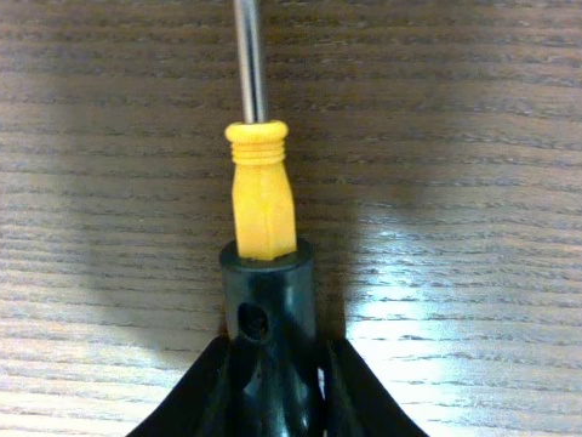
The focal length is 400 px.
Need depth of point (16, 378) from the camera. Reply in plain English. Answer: 9.9 cm.
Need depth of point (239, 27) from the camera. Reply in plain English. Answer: 6.8 cm.
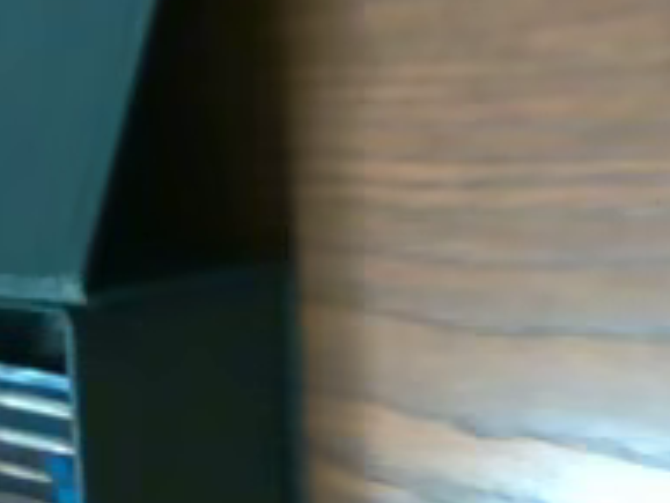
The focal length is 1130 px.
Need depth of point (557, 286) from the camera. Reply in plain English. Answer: 26.4 cm.
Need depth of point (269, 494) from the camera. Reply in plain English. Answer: 30.1 cm.
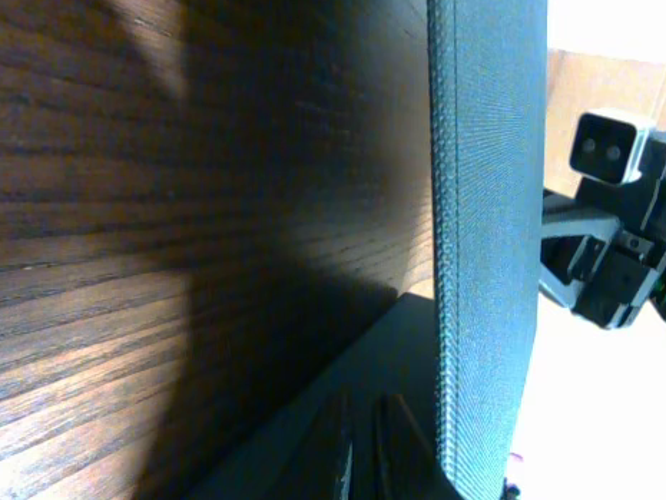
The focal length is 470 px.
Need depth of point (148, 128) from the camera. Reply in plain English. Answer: 9.2 cm.
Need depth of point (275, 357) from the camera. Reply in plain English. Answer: 16.6 cm.
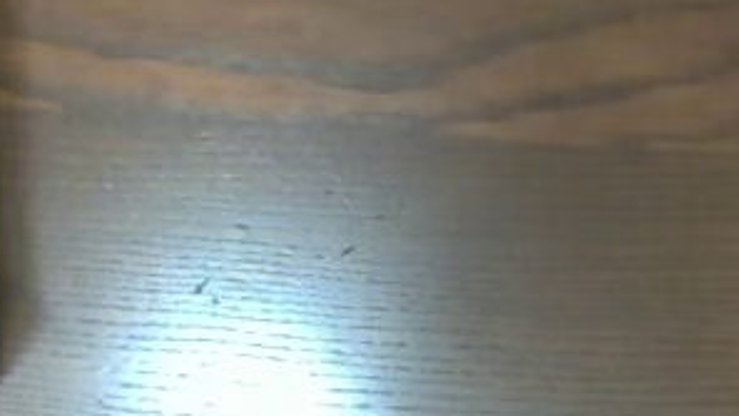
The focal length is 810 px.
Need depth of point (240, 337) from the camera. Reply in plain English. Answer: 31.9 cm.
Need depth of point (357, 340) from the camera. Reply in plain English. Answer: 31.2 cm.
